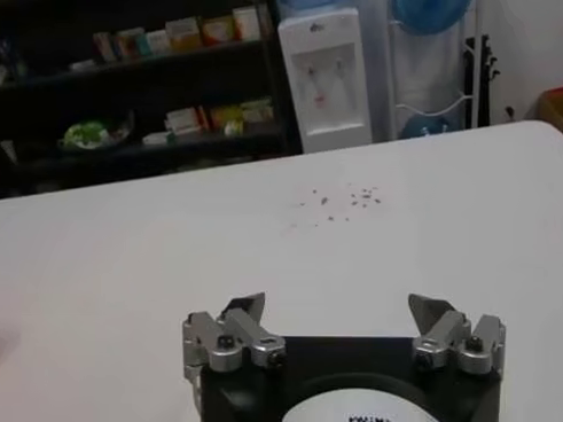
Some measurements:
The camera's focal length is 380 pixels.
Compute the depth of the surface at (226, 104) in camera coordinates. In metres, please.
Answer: 1.938 m.
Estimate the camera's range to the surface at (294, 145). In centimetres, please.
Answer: Its depth is about 178.1 cm.
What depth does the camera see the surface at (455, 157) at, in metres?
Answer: Its depth is about 0.500 m.
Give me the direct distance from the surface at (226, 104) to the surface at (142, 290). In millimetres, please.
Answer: About 1640 mm apart.
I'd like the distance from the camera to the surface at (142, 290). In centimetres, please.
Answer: I'd say 42.5 cm.
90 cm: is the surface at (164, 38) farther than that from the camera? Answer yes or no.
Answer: yes
